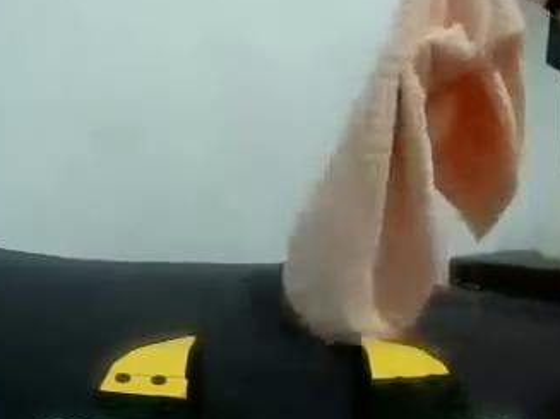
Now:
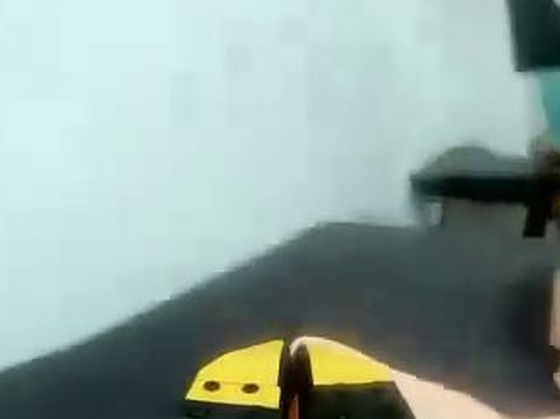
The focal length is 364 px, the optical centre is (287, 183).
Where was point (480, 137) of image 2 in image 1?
[534, 244]
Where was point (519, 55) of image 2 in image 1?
out of view
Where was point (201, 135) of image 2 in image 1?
[233, 149]
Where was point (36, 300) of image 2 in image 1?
[67, 215]
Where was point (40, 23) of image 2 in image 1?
[131, 34]
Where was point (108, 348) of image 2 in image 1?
[102, 267]
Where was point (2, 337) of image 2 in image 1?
[30, 229]
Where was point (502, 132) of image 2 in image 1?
out of view
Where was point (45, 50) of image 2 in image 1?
[130, 53]
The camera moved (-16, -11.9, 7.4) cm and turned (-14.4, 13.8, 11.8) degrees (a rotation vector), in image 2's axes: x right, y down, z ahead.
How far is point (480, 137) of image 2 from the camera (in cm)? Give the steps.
Match in image 1: (534, 244)
Lens distortion: too large to triangulate
Depth by eye ≈ 202.7 cm
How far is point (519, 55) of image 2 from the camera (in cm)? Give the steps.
Match in image 1: out of view, so can't triangulate
Depth by eye ≈ 106.3 cm
